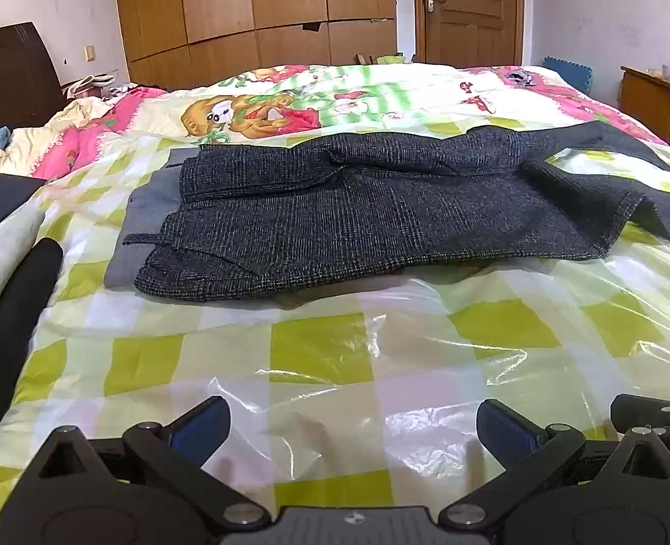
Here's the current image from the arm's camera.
Estimate the camera's range to the bed seen at 330,351. (Unit: centimeters)
About 20 cm.
For this image, determine the depth of pixel 383,90. (Unit: centimeters)
About 84 cm.
Tell me whether pixel 651,467 is closer to the camera than pixel 197,356.
Yes.
How far away from the viewer does pixel 631,445 sit (centimeters)?
About 6 cm.
how far away is pixel 450,220 from the camera in this shot
(Unit: centimeters)
About 33 cm.
which is nearer, pixel 375,273 or pixel 434,51
Pixel 375,273.
What's the distance between pixel 375,273 and the bed seen at 330,351 (centimeters)?
About 8 cm.
Let me check the distance from pixel 631,445 to pixel 197,356. (Unit: centimeters)
About 20 cm.
